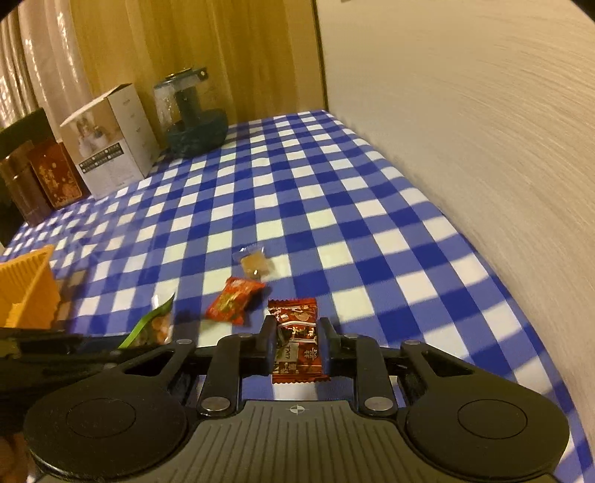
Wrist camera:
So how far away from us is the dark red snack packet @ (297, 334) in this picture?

13.5 cm

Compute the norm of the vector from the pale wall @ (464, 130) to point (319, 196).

17.6 cm

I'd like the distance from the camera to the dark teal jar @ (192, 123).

42.6 cm

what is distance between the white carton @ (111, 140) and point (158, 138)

15.6 cm

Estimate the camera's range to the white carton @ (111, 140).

38.1 cm

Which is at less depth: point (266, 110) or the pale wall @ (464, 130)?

the pale wall @ (464, 130)

